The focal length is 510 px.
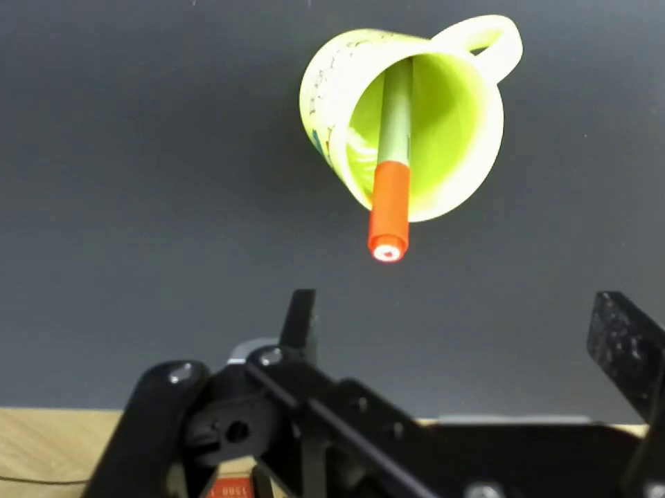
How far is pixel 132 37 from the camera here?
0.912 ft

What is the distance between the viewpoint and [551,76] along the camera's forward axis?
1.150 feet

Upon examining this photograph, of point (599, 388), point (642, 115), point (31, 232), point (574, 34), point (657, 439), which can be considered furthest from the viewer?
point (599, 388)

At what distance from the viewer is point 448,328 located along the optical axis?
43.1 centimetres

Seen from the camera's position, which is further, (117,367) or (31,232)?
(117,367)

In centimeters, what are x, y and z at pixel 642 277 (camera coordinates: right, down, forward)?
(29.5, 2.7, 46.7)

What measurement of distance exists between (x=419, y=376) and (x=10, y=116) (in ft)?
1.150

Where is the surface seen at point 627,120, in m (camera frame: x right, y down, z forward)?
(0.230, -0.101, 0.383)

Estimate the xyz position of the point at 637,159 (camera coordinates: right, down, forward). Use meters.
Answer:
(0.250, -0.074, 0.403)

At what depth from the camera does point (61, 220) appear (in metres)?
0.311

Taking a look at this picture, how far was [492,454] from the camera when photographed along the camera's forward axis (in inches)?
3.38

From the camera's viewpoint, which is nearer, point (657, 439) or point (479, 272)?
point (657, 439)

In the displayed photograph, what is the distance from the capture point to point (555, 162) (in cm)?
38.3

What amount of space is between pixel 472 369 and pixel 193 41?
1.151ft

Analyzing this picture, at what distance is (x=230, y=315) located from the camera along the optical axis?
369 millimetres

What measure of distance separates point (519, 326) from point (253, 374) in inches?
15.41

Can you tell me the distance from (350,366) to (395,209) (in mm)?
223

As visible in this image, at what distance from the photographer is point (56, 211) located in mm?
308

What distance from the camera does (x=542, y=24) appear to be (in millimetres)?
332

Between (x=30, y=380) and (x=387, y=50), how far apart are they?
313mm

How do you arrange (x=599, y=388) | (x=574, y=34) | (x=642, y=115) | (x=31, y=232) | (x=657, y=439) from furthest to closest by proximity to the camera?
(x=599, y=388)
(x=642, y=115)
(x=574, y=34)
(x=31, y=232)
(x=657, y=439)

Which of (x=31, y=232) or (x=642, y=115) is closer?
(x=31, y=232)

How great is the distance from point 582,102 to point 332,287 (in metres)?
0.231
